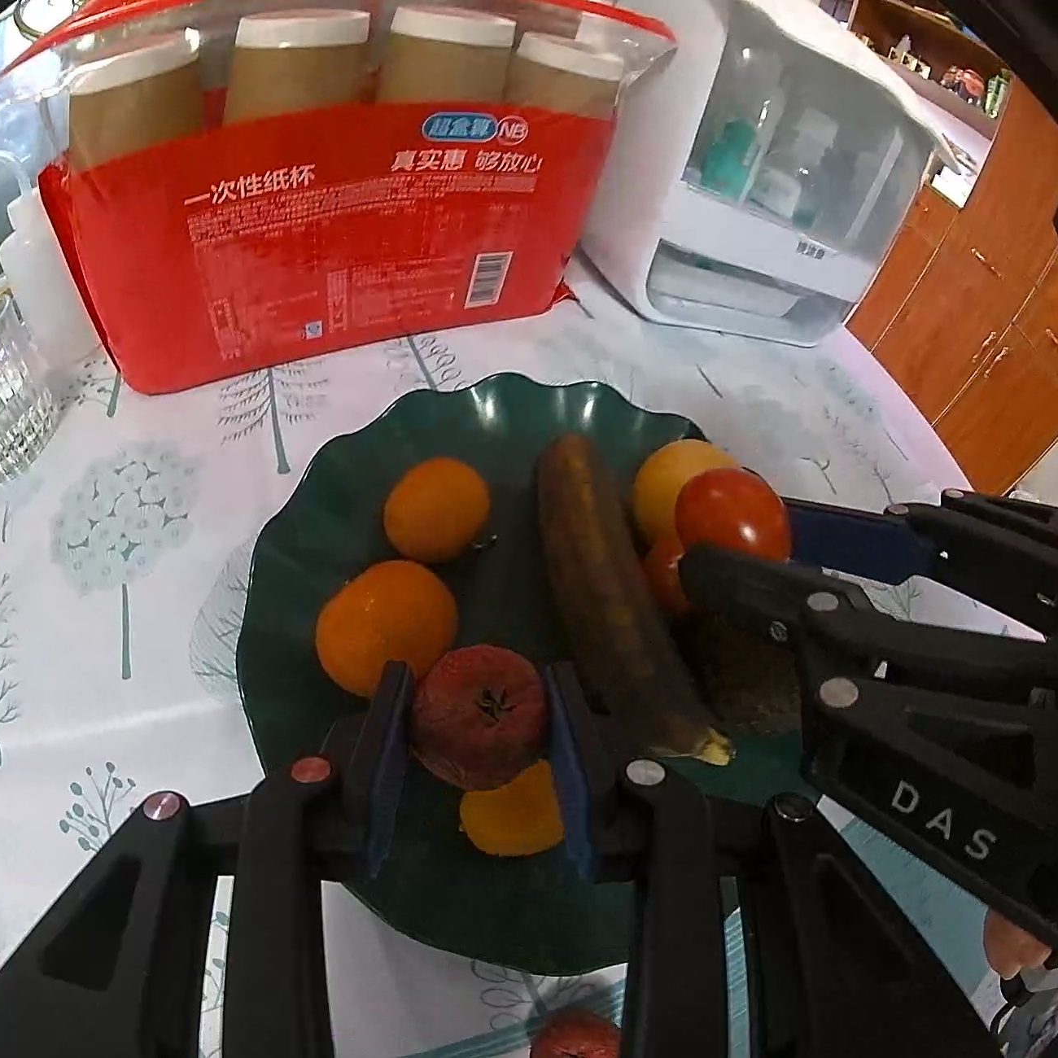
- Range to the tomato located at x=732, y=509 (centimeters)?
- Roughly 12.0 cm from the viewpoint.
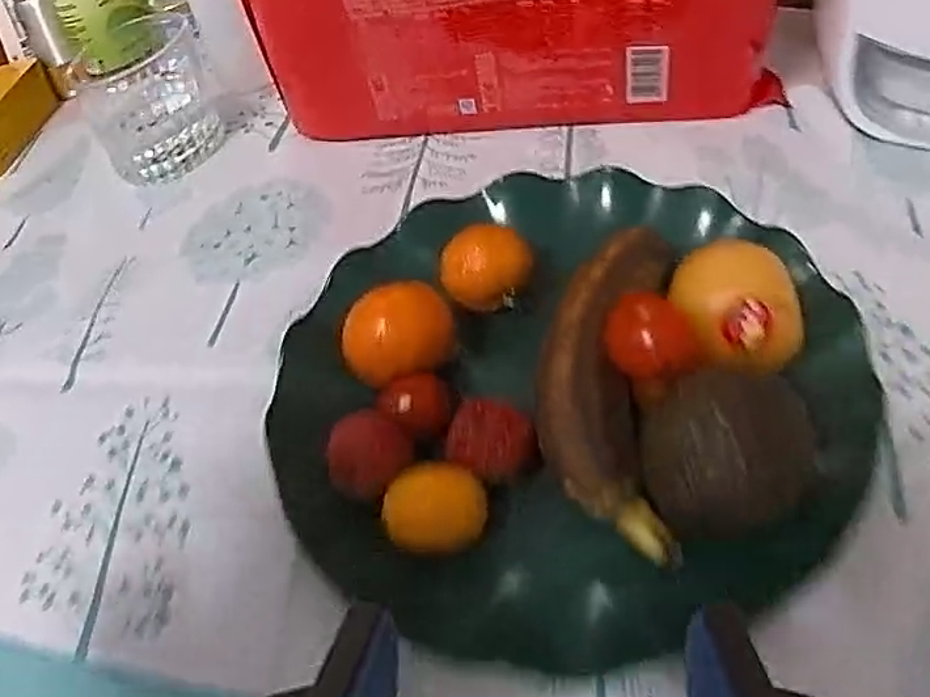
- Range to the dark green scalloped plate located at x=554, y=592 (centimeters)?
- Roughly 27.6 cm from the viewpoint.
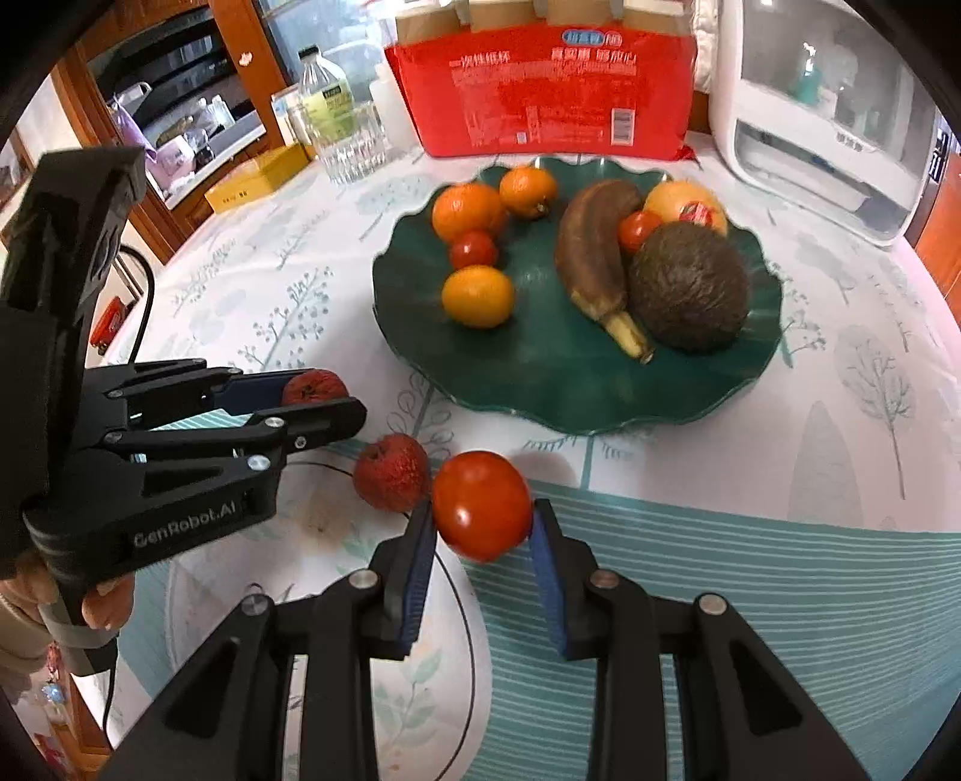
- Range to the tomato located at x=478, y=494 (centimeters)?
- Roughly 10.9 cm from the viewpoint.
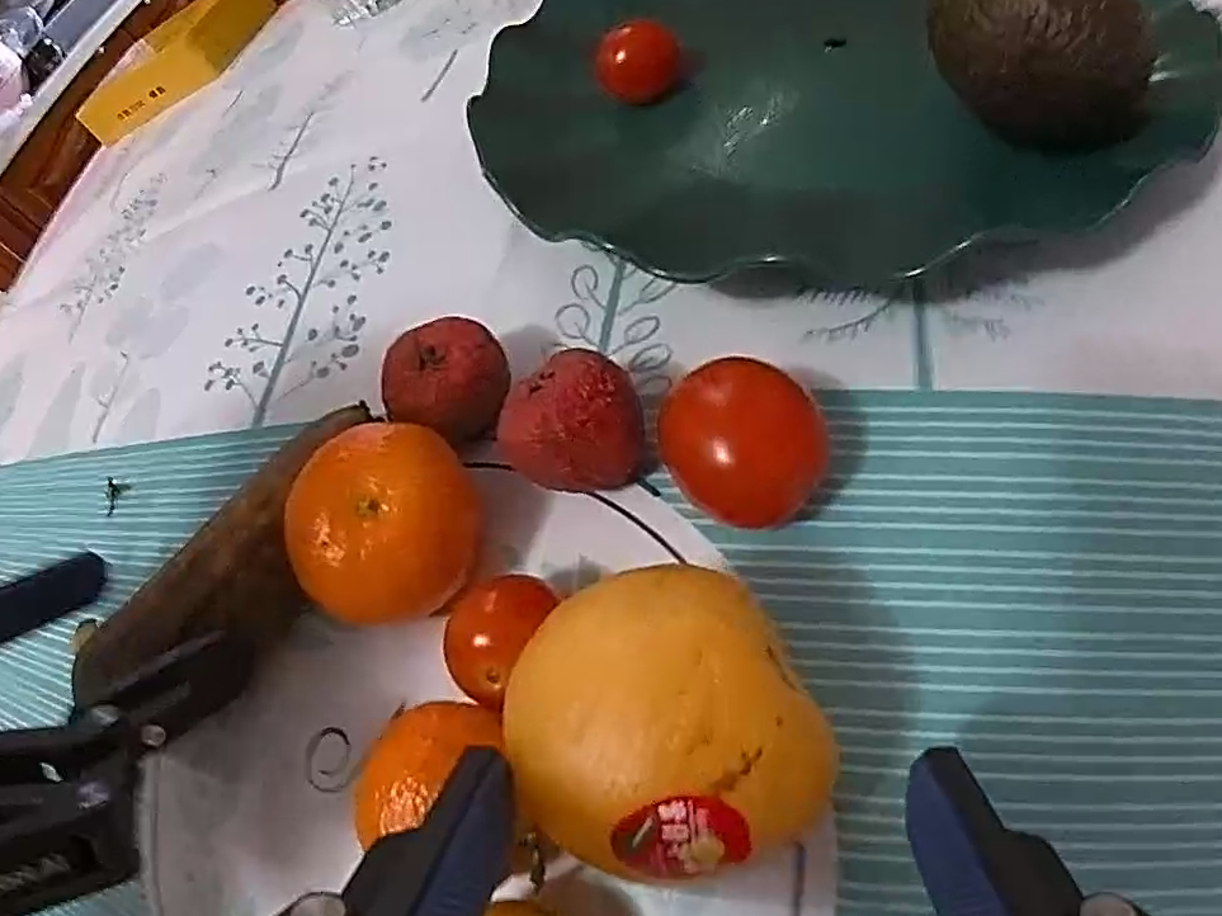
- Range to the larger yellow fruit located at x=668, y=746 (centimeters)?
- Roughly 10.6 cm from the viewpoint.
